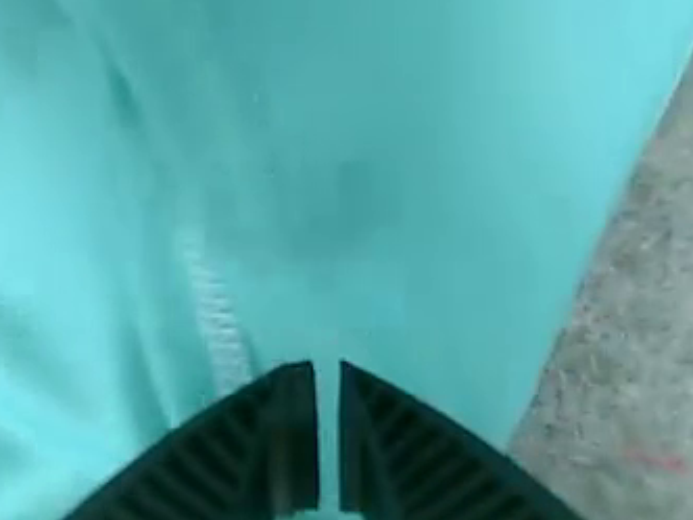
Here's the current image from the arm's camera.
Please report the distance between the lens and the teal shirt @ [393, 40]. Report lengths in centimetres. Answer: 14.7 centimetres
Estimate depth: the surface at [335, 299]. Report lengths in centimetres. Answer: 15.9 centimetres
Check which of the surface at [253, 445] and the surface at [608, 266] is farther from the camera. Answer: The surface at [608, 266]
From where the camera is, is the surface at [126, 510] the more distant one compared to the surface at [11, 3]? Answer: No
